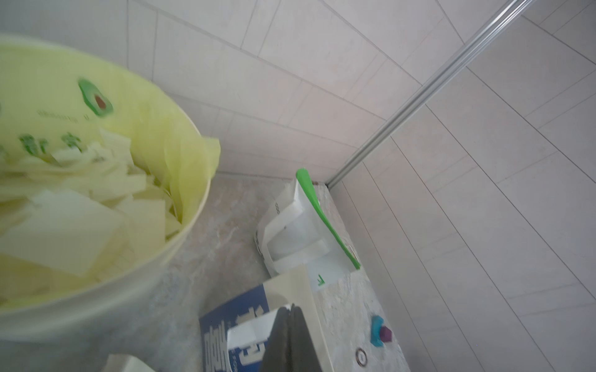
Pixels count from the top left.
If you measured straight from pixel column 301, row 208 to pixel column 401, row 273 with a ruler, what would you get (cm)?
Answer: 51.5 centimetres.
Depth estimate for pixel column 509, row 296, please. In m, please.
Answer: 0.500 metres.
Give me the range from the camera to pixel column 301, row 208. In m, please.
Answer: 0.389 metres.
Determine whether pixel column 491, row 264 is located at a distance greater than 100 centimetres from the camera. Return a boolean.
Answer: False
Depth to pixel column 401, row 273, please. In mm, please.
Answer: 692 millimetres.
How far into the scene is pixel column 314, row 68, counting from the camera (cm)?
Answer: 47.3 centimetres.
